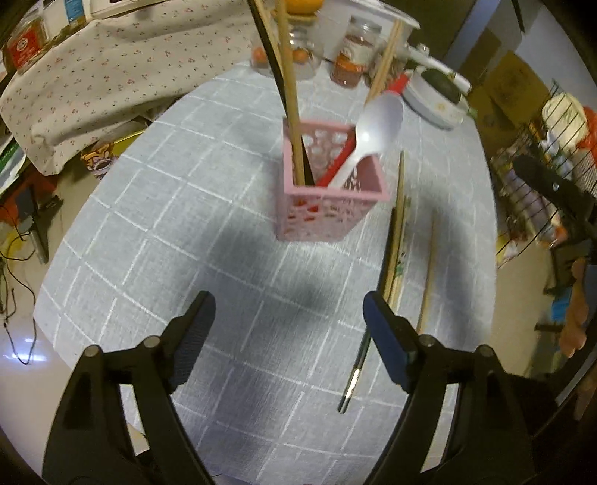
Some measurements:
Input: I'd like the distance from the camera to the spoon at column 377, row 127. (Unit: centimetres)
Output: 15.6 cm.
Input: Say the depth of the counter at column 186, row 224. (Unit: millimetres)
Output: 225 mm.
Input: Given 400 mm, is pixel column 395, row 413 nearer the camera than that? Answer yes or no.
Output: Yes.
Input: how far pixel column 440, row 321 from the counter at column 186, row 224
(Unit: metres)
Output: 0.324 m.
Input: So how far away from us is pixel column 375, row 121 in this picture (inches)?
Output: 6.0 in.
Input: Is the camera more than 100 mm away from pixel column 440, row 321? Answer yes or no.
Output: Yes.
